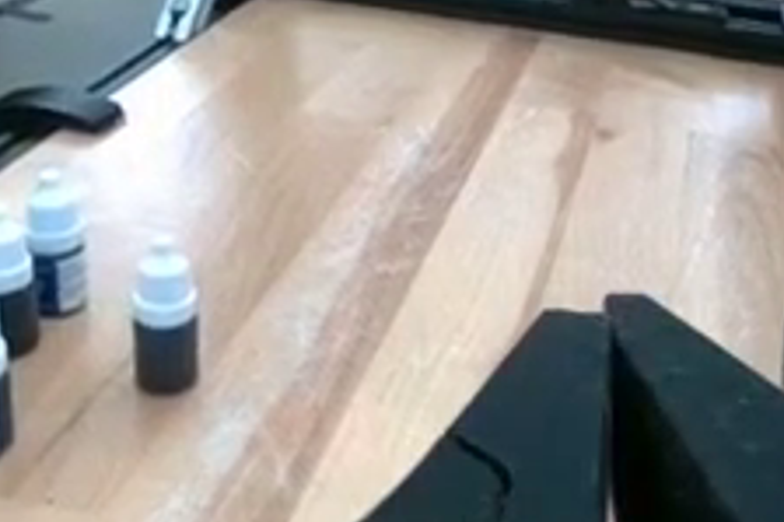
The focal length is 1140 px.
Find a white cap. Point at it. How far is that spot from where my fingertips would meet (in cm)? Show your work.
Where the fingertips would meet: at (603, 338), depth ≈ 10.9 cm
White cap: at (162, 299), depth ≈ 33.0 cm
Forward = object depth - fingertip depth = 33.0 - 10.9 = 22.1 cm
Right of the fingertips ≈ -10.6 cm
Down from the fingertips ≈ 2.7 cm
Distance = sqrt(forward^2 + right^2 + down^2) = sqrt(22.1^2 + (-10.6)^2 + 2.7^2) = 24.7 cm
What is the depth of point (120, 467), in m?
0.310
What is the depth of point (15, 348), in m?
0.349
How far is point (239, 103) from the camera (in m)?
0.553
